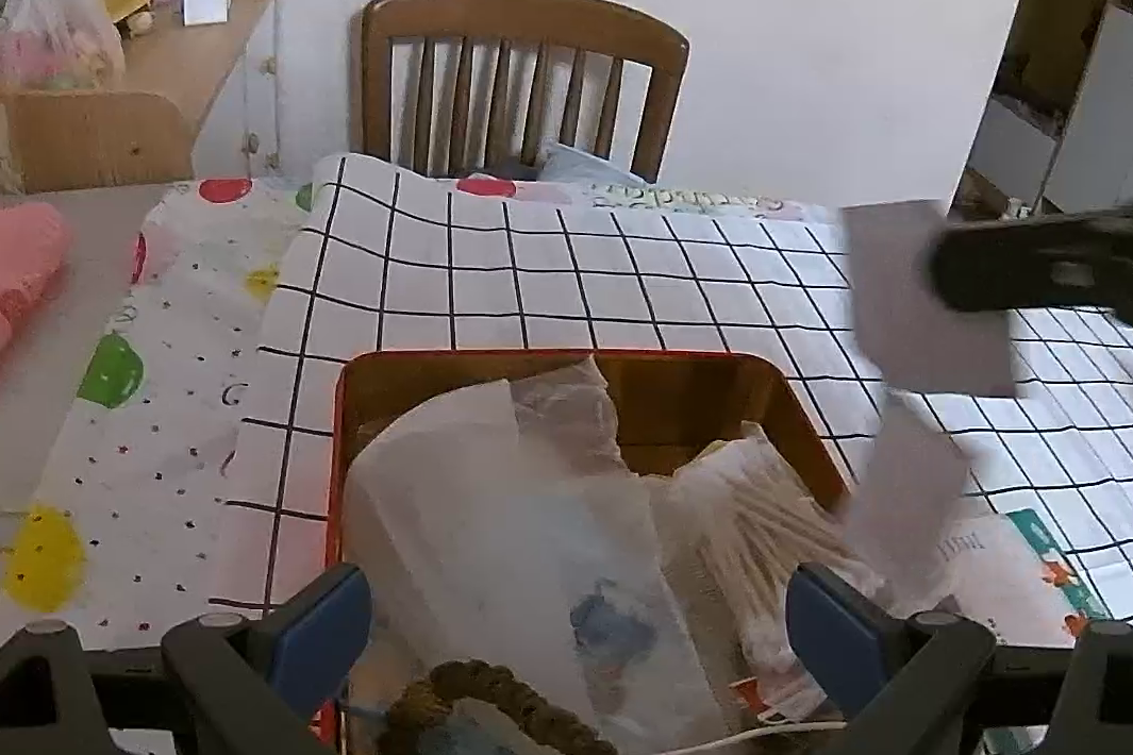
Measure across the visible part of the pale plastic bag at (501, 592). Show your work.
Physical size ≈ 9.2 cm
Edges: (390, 630), (657, 539)
Size in pixels = √((657 - 390)² + (630 - 539)²) = 282 px
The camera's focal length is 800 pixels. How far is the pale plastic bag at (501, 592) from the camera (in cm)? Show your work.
Distance = focal length · physical size / size in pixels = 800 · 9.2 / 282 = 26.1 cm
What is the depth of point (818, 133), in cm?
133.5
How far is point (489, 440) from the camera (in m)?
0.250
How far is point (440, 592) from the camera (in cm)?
24.0
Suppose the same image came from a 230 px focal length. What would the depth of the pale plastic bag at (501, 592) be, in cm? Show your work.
Distance = focal length · physical size / size in pixels = 230 · 9.2 / 282 = 7.5 cm
